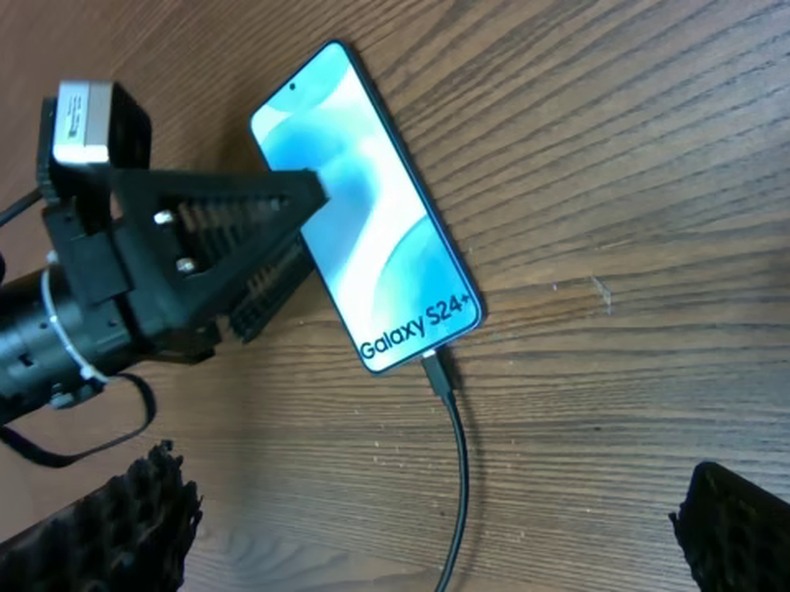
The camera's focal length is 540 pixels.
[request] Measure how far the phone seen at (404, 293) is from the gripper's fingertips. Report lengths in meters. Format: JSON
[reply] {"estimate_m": 0.181}
